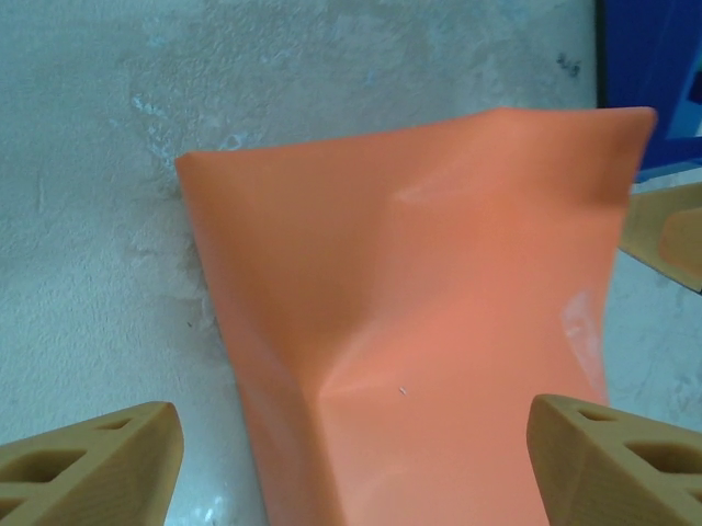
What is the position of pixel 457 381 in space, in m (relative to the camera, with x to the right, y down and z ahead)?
(0.035, 0.039, 0.135)

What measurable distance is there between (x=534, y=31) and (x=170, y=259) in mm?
278

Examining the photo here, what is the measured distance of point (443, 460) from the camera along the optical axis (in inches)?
5.26

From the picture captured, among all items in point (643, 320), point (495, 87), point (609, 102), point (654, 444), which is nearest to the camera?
point (654, 444)

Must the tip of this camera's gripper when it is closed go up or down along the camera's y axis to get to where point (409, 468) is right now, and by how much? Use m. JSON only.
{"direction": "down", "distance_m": 0.027}

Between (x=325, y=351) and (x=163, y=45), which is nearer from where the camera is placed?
(x=325, y=351)

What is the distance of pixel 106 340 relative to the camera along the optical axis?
14.6 cm

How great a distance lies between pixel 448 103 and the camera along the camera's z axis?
23.9cm

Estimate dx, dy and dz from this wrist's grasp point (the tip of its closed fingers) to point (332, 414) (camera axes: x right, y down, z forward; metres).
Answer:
(-0.004, 0.005, 0.016)

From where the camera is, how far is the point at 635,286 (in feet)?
1.204

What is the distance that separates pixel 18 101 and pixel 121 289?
67mm

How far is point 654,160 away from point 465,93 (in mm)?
166

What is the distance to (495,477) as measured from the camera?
14.9 cm

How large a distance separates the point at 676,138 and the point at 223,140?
1.010 ft

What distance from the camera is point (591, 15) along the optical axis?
32.7 cm

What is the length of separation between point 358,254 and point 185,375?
0.306 ft

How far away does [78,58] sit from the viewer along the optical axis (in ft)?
0.464

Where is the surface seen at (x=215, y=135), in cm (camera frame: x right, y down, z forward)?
(-5.1, -4.9, 16.7)

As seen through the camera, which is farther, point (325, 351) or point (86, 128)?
point (86, 128)

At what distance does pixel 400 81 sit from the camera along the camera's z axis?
0.721ft

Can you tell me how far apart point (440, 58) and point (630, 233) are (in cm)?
13.8

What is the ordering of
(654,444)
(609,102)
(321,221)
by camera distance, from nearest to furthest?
1. (654,444)
2. (321,221)
3. (609,102)

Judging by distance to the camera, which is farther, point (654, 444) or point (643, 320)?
point (643, 320)

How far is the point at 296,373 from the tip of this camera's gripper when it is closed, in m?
0.020

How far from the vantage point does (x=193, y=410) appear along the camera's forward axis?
0.162 metres

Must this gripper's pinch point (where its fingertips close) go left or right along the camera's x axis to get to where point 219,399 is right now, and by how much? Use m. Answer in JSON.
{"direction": "left", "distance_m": 0.051}

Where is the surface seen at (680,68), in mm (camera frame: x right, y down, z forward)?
(227, -130, 288)
